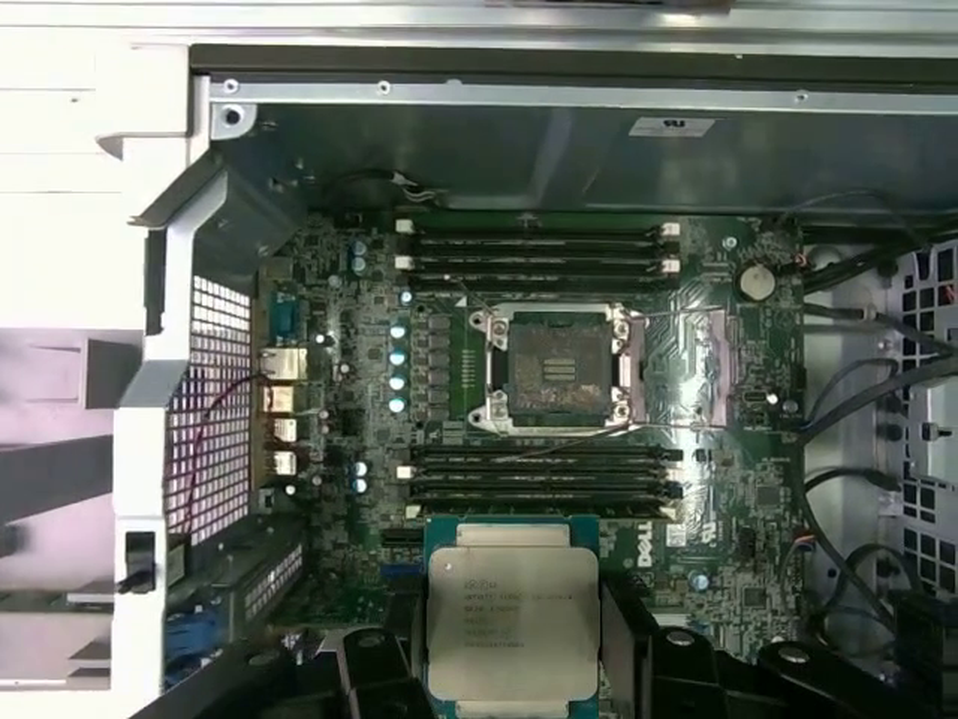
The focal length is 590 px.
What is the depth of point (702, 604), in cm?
33.9
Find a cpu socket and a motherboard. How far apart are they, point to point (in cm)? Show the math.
Cpu socket: at (563, 373), depth ≈ 33.9 cm
Motherboard: at (467, 363), depth ≈ 34.1 cm
Offset in the image plane ≈ 5.5 cm
Depth offset = 34.1 − 33.9 = 0.2 cm
Total distance = √(offset in the image plane² + depth offset²) = √(5.5² + 0.2²) = 5.5 cm
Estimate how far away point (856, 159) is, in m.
0.252
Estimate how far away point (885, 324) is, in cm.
35.6
